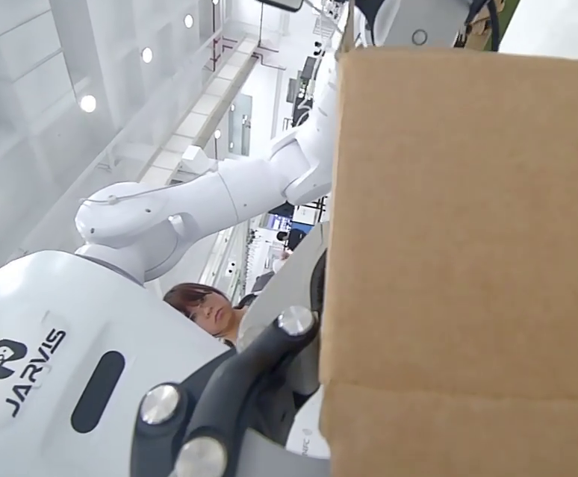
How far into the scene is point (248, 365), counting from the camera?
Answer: 3.0 inches, roughly.
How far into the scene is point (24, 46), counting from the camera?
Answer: 159.4 inches, roughly.
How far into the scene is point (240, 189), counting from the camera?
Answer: 20.4 inches, roughly.
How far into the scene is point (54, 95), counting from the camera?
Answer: 178.6 inches, roughly.
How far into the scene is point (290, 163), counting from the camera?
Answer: 19.8 inches, roughly.
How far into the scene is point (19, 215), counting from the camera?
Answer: 175.7 inches, roughly.
